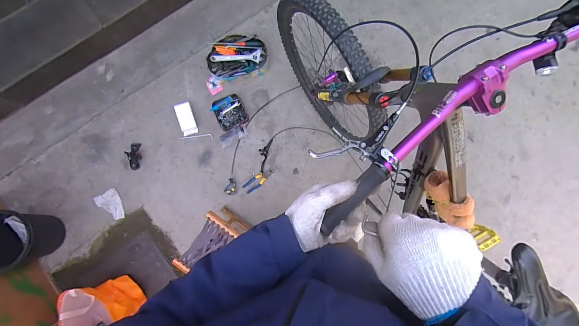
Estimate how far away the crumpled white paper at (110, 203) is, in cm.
131.5
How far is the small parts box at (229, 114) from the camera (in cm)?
137.9
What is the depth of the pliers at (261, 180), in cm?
137.2
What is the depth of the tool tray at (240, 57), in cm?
139.0
